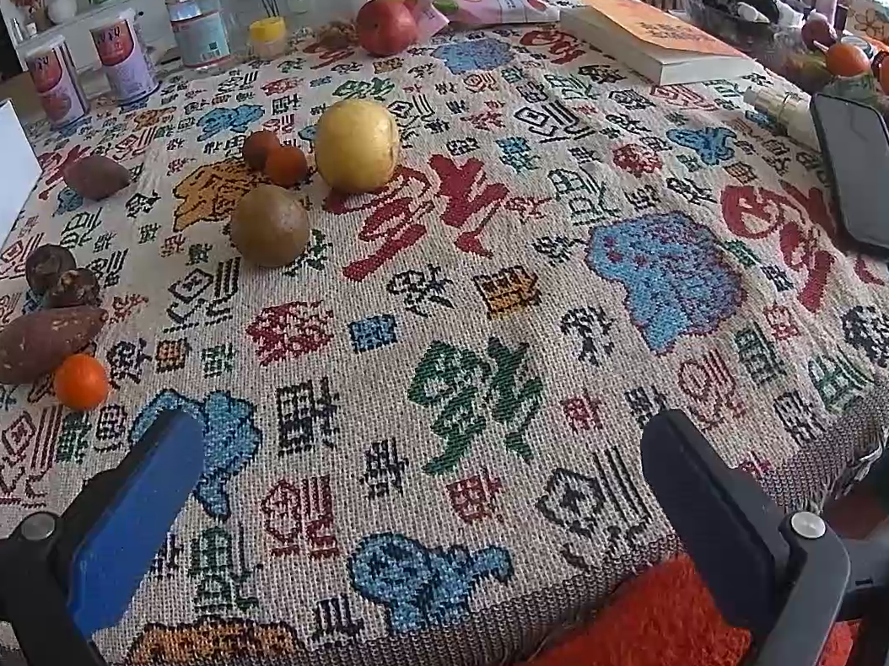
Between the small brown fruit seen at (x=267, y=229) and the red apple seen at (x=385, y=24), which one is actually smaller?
small brown fruit
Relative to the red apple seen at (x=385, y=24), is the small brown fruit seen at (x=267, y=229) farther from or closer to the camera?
closer
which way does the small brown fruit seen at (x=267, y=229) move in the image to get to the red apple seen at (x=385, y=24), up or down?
up
